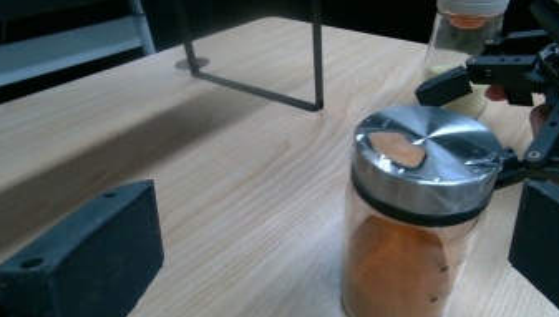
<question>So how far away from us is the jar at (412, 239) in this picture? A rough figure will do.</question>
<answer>Roughly 13 cm.</answer>
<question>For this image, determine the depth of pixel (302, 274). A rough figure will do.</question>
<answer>The depth is 21 cm.</answer>
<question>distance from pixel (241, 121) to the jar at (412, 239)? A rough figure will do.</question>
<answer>My estimate is 27 cm.</answer>
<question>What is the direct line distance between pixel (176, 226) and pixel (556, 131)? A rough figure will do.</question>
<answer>Close to 23 cm.</answer>
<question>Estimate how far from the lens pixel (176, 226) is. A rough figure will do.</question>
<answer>25 cm.</answer>
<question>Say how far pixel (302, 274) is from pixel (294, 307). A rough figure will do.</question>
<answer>They're about 2 cm apart.</answer>
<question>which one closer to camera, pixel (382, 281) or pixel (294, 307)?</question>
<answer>Pixel (382, 281) sits closer.</answer>
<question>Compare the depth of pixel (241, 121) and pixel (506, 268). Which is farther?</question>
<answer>It's pixel (241, 121).</answer>
